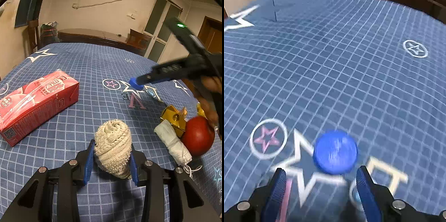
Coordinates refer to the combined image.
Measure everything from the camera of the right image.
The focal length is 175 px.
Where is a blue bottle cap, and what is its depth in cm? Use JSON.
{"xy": [335, 152], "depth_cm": 13.4}
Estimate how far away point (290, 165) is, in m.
0.143
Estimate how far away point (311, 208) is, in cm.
12.7
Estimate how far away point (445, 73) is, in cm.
17.2
